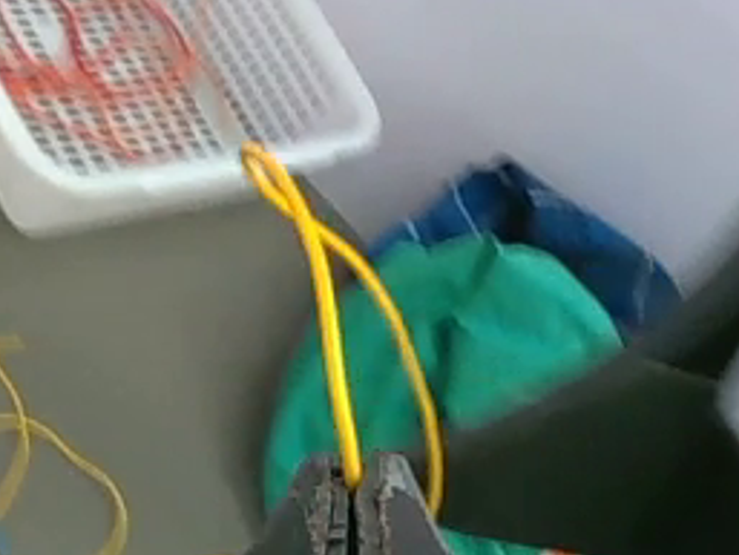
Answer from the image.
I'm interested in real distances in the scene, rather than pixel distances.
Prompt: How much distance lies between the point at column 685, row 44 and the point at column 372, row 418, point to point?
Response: 29.8 cm.

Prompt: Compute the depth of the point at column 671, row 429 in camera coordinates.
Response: 26.9 cm.

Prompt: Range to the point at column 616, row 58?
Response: 72.1 cm.

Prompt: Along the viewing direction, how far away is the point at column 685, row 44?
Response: 69.2 cm.

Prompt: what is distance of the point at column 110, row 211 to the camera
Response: 68.9 cm.

